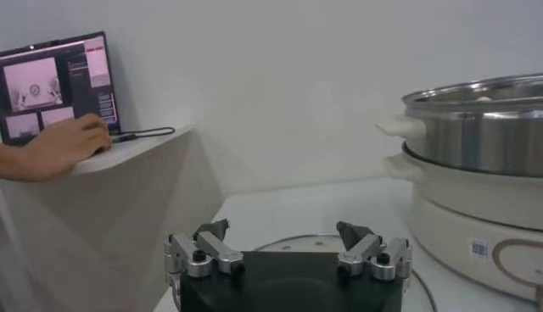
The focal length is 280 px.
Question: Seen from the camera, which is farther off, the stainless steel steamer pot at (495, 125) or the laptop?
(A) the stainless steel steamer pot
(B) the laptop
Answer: B

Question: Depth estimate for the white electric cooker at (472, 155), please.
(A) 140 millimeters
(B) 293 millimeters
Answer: B

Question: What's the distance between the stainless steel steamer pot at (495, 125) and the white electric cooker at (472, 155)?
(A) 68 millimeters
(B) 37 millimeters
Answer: B

